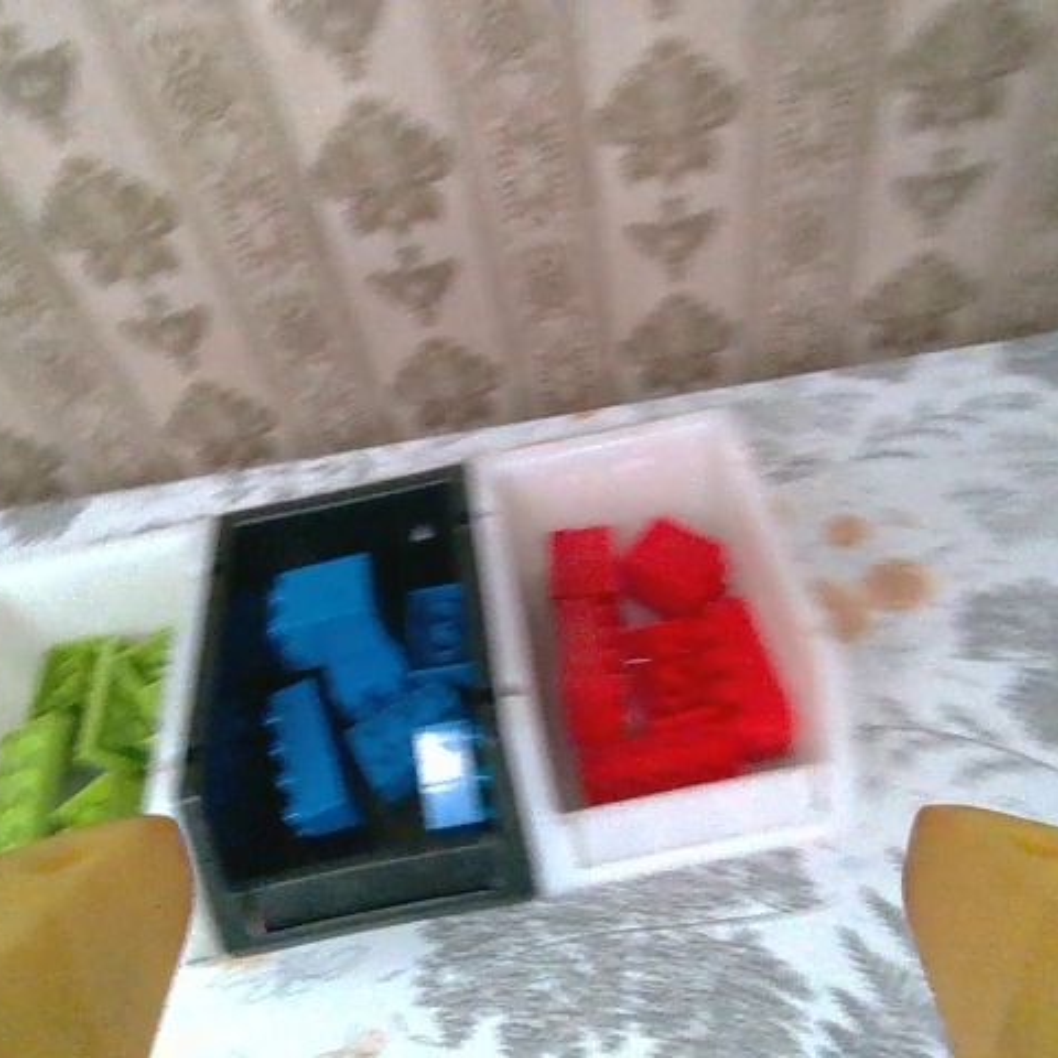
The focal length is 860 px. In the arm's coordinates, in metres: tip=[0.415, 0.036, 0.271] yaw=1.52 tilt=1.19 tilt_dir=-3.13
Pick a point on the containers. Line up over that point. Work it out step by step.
Containers: at (355, 907)
Spot straight below the gripper: below the image
Offset right in the image ≈ -0.106 m
Offset up in the image ≈ 0.077 m
Image right, in the arm's axes = (cos(yaw), sin(yaw)) = (cos(1.52), sin(1.52)) = (0.051, 0.999)
Image up, in the arm's axes = (-sin(yaw), cos(yaw)) = (-0.999, 0.051)
Move = offset right · image right + offset up · image up = -0.106 · (0.051, 0.999) + 0.077 · (-0.999, 0.051) = (-0.082, -0.102) m
Goal = tip + move = (0.415, 0.036) + (-0.082, -0.102) = (0.333, -0.066) m
Distance to move = √((-0.082)² + (-0.102)²) = 0.131 m
Lined up already (within 0.02 m)? 0.131 ≥ 0.02, so no
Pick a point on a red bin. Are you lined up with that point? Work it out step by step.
Red bin: at (697, 832)
Spot straight below the gripper: below the image
Offset right in the image ≈ 0.021 m
Offset up in the image ≈ 0.094 m
Image right, in the arm's axes = (cos(yaw), sin(yaw)) = (cos(1.52), sin(1.52)) = (0.051, 0.999)
Image up, in the arm's axes = (-sin(yaw), cos(yaw)) = (-0.999, 0.051)
Move = offset right · image right + offset up · image up = 0.021 · (0.051, 0.999) + 0.094 · (-0.999, 0.051) = (-0.093, 0.026) m
Goal = tip + move = (0.415, 0.036) + (-0.093, 0.026) = (0.322, 0.062) m
Distance to move = √((-0.093)² + 0.026²) = 0.097 m
Lined up (within 0.02 m)? 0.097 ≥ 0.02, so no
